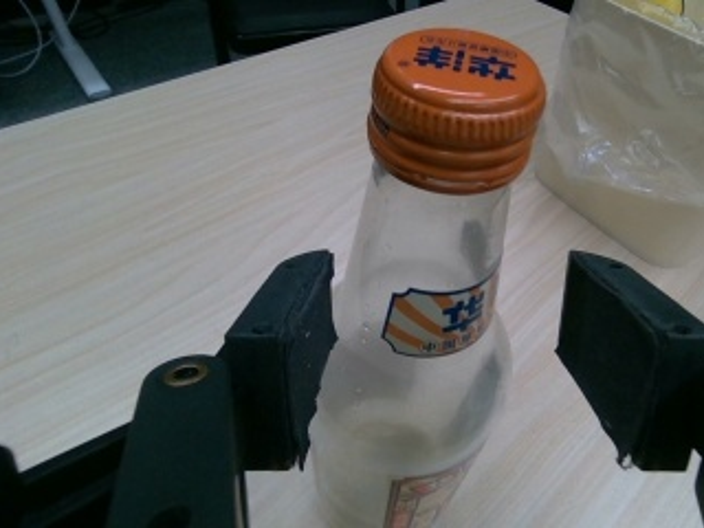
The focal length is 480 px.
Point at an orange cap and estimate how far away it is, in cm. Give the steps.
Pixel: (458, 86)
Edge pixels: (372, 87), (533, 134)
Size in pixels = √((533 - 372)² + (134 - 87)²) = 168 px
Real size ≈ 2.6 cm
Distance = focal length × real size / size in pixels = 480 × 2.6 / 168 = 7.4 cm
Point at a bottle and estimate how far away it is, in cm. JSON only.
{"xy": [416, 370], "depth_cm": 10.5}
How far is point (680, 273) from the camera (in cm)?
33.7
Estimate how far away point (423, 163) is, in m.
0.076
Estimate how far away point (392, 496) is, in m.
0.143
